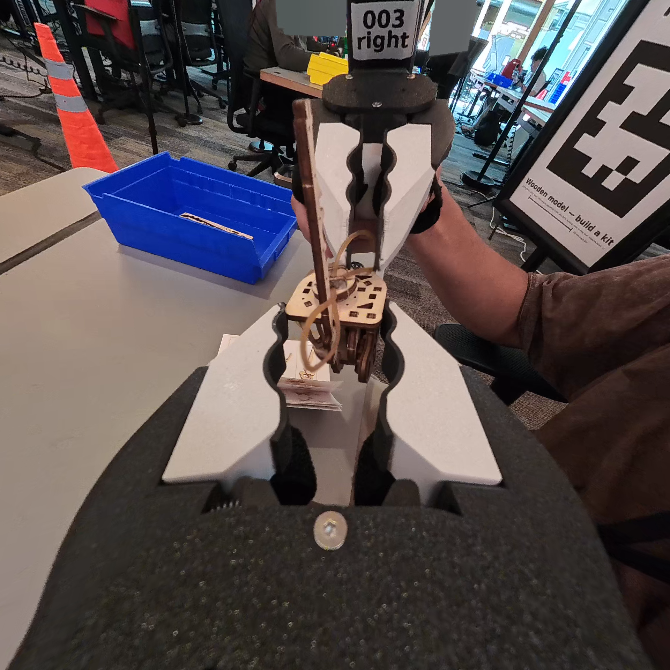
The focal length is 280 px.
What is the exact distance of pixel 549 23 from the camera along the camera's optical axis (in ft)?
13.556

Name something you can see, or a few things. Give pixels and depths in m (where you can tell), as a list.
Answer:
- small wooden model [362, 300]: 0.129 m
- tall dark wooden strip [310, 181]: 0.083 m
- tan rubber band [353, 233]
- grey table [90, 344]: 0.379 m
- folded booklet [312, 395]
- blue bin [188, 246]: 0.481 m

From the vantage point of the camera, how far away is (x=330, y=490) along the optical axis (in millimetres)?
324

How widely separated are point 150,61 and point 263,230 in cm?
277.0

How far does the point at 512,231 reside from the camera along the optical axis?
8.517ft

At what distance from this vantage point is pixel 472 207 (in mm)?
2778

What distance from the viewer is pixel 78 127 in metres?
1.399

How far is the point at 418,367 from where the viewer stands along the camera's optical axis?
9.3cm

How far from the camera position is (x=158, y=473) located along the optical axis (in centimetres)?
6.2

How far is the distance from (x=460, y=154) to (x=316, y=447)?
16.410 ft

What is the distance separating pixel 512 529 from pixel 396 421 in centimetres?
3.1

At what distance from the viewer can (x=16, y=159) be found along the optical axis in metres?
1.740

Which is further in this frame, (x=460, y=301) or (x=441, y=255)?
(x=460, y=301)

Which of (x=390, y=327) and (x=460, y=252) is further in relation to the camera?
(x=460, y=252)

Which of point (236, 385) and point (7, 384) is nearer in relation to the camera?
point (236, 385)

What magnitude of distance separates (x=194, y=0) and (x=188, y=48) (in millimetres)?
332

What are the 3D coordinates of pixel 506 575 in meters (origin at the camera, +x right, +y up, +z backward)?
(0.027, -0.038, -0.045)

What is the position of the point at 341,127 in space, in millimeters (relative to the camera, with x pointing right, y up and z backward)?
(4, 123, -167)
